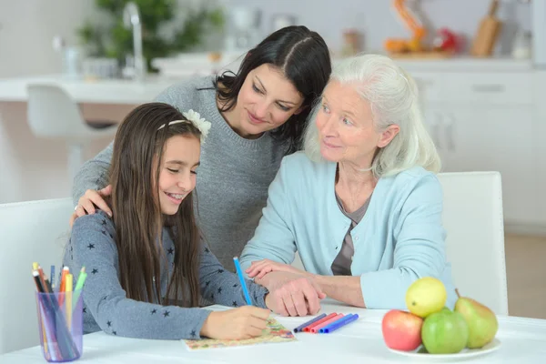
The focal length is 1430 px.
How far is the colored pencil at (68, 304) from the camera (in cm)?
239.9
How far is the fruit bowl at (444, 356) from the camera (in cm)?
238.2
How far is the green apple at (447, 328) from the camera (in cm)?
234.9
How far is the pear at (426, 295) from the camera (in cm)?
235.9
